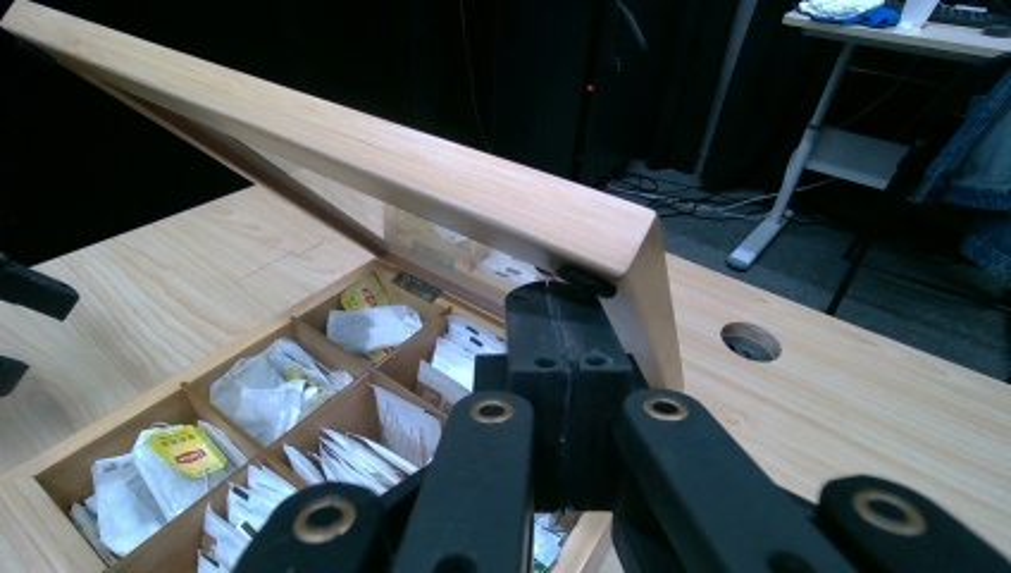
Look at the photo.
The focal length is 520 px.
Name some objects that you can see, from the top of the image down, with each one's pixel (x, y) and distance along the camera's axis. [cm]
1. white standing desk: [866, 161], 175.0 cm
2. blue cloth: [974, 170], 114.8 cm
3. white tea bag: [368, 330], 33.2 cm
4. white tea bag: [470, 335], 32.8 cm
5. white tea bag: [449, 356], 32.0 cm
6. white tea bag: [442, 390], 29.0 cm
7. white tea bag: [408, 428], 28.2 cm
8. white tea bag: [218, 435], 26.4 cm
9. yellow tea bag packet: [187, 450], 25.5 cm
10. white tea bag: [177, 464], 24.5 cm
11. white tea bag: [301, 466], 24.1 cm
12. white tea bag: [263, 481], 22.9 cm
13. white tea bag: [249, 509], 22.3 cm
14. white tea bag: [127, 512], 23.2 cm
15. white tea bag: [227, 545], 21.4 cm

